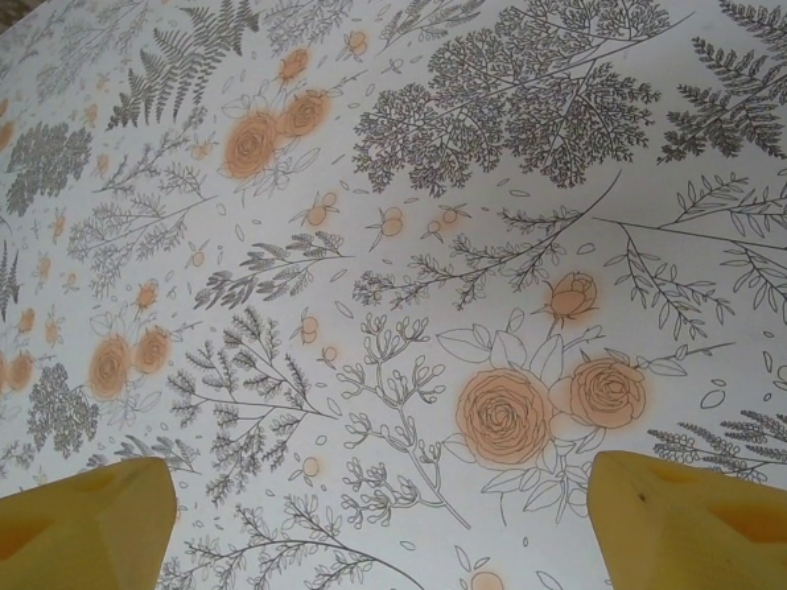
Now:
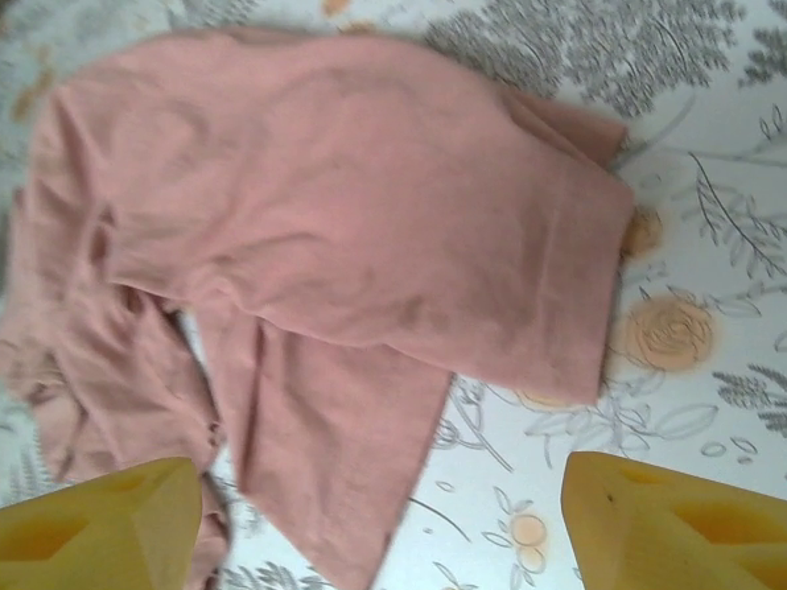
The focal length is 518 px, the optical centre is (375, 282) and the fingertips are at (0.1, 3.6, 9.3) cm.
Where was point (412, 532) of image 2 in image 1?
out of view
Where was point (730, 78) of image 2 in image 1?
[650, 154]
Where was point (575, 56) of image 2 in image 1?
[515, 127]
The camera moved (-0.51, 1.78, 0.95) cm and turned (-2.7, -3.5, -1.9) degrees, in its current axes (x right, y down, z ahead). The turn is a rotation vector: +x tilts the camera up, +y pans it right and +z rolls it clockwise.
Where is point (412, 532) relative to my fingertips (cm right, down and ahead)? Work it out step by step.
Same point in image 1: out of view, so can't triangulate
Depth by eye ≈ 21.4 cm
Right of the camera ≈ 1.5 cm
Down from the camera ≈ 10.5 cm
From the fingertips = (right, down, depth) - fingertips = (1.5, 10.5, 21.4) - (0.1, 3.6, 9.3) = (1.4, 6.9, 12.1) cm
If I closed now, would that point be between the fingertips? no
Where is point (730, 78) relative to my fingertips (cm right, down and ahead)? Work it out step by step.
Same point in image 1: (650, 154)
Lens distortion: small
With the camera's turn undone = (650, 154) rotated by (2.7, 3.5, 1.9) degrees = (701, 133)
Disparity in y = 133 - 78 = 55 px
Pixels from centre = 133 - 282 = -149 px
Depth = (focal length · move down - pixels from centre · move ahead) / disparity = (518 · 1.78 - (-149) · 0.95) / 55 = (922.04 - (-141.55)) / 55 = 1063.59 / 55 = 19.3 cm
Right of the camera ≈ 13.5 cm
Down from the camera ≈ -7.7 cm
From the fingertips = (right, down, depth) - fingertips = (13.5, -7.7, 19.3) - (0.1, 3.6, 9.3) = (13.4, -11.3, 10.0) cm
If I closed now, would that point be between the fingertips? no
